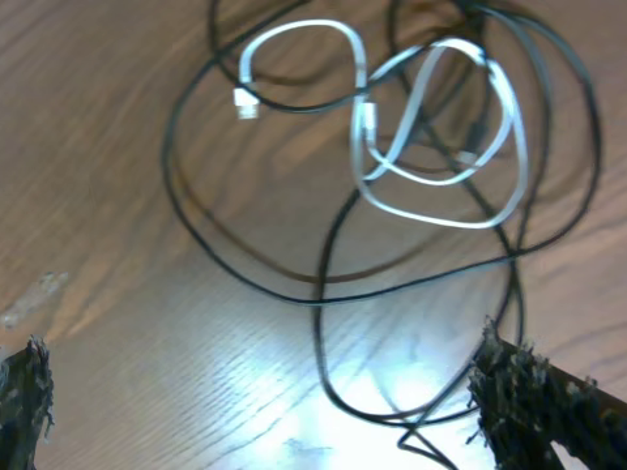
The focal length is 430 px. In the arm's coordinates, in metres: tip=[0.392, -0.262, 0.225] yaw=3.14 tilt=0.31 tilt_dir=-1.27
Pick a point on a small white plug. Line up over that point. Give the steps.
Small white plug: at (246, 102)
Going straight down, the gripper lands at: (283, 239)
Gap right in the image ≈ -0.028 m
Gap up in the image ≈ 0.102 m
Image right, in the arm's axes = (cos(yaw), sin(yaw)) = (cos(3.14), sin(3.14)) = (-1.000, 0.002)
Image up, in the arm's axes = (-sin(yaw), cos(yaw)) = (-0.002, -1.000)
Move = gap right × image right + gap up × image up = -0.028 × (-1.000, 0.002) + 0.102 × (-0.002, -1.000) = (0.028, -0.102) m
Goal = tip + move = (0.392, -0.262) + (0.028, -0.102) = (0.420, -0.364) m
Length of the move = √(0.028² + (-0.102)²) = 0.106 m
Lined up before moving (within 0.02 m)? 0.106 ≥ 0.02, so no
